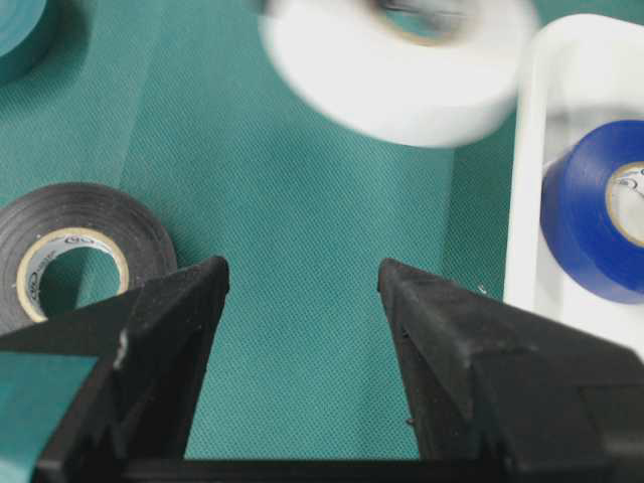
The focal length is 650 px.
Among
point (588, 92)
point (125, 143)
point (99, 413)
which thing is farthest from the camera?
point (588, 92)

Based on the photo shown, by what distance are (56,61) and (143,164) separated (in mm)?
55

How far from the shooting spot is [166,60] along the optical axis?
0.884ft

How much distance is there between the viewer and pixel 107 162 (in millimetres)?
255

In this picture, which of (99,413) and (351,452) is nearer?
(99,413)

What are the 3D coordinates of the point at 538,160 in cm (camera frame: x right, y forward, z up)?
(8.0, 23.7, 3.3)

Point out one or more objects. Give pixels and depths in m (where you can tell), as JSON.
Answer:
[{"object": "white roll", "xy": [403, 70]}, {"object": "black roll", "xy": [76, 252], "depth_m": 0.245}, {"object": "case", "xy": [529, 201], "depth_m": 0.232}]

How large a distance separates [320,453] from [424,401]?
12.7cm

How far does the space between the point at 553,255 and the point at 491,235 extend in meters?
0.027

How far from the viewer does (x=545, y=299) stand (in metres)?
0.267

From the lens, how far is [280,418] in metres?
0.242

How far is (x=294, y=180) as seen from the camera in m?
0.266

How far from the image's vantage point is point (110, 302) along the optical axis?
0.371 feet

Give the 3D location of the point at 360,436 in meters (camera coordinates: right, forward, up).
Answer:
(0.016, 0.245, -0.069)

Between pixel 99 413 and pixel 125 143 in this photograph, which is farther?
pixel 125 143

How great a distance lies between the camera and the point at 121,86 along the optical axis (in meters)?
0.264

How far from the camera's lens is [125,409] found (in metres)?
0.090

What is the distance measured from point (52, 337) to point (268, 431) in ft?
0.516
